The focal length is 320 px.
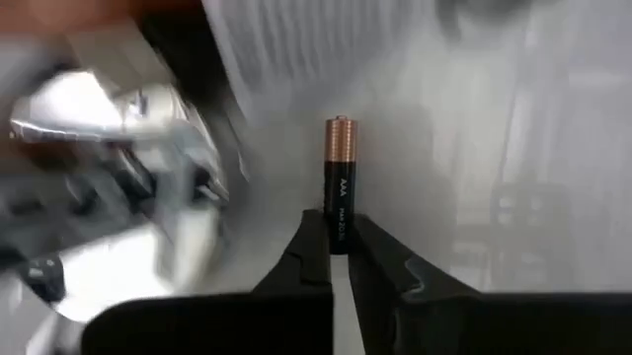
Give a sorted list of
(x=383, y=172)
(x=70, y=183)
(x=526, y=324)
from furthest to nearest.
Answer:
(x=383, y=172), (x=70, y=183), (x=526, y=324)

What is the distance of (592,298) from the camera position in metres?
0.04

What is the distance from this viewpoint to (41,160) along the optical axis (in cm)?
9.1

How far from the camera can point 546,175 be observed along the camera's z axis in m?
0.10

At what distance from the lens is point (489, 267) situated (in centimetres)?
10.6

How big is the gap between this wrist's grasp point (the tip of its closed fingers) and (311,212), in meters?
0.01

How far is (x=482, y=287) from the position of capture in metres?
0.11

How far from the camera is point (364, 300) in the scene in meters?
0.08

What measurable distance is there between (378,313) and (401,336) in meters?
0.01

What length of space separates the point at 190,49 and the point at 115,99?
0.087 ft

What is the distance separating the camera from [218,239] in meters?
0.11

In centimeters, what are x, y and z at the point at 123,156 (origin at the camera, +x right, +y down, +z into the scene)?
(-5.7, -0.6, 9.5)

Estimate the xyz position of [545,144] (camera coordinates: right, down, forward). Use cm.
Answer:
(7.2, -1.0, 10.0)

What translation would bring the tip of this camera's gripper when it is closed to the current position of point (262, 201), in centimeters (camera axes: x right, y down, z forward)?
(-3.0, -1.0, 0.9)

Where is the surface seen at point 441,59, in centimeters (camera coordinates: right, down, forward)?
(4.2, -3.9, 10.5)

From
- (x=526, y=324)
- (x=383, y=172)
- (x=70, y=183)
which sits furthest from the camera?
(x=383, y=172)

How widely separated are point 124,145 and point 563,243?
0.456 ft

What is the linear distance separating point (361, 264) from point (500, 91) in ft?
0.23

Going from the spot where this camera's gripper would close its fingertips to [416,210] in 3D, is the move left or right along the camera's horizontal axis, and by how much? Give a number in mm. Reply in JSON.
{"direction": "right", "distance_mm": 24}

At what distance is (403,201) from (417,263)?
1.69 inches

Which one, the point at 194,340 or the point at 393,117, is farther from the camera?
the point at 393,117

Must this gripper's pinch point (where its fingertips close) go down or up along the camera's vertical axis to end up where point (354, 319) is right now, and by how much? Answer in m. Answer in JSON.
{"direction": "down", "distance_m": 0.034}

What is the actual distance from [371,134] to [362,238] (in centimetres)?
4.2

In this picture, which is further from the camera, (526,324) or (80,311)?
(80,311)

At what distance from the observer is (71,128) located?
0.09m

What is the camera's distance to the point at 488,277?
106 mm

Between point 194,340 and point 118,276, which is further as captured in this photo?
point 118,276
